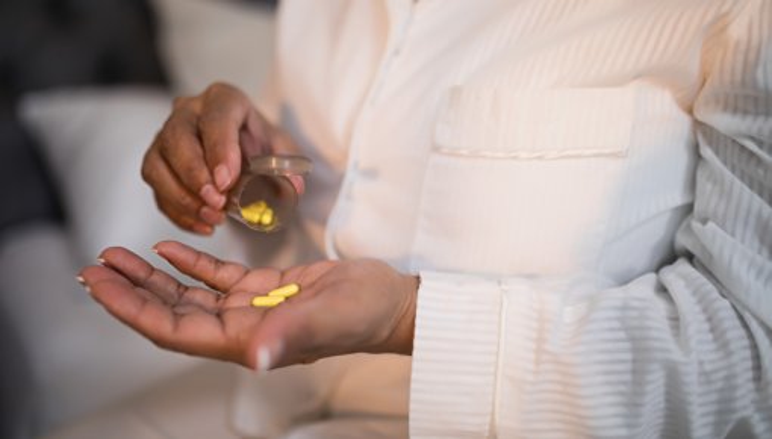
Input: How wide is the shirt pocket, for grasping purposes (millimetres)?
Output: 115mm.
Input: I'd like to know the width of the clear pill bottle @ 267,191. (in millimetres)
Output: 37mm.
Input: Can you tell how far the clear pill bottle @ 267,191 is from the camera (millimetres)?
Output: 594mm.
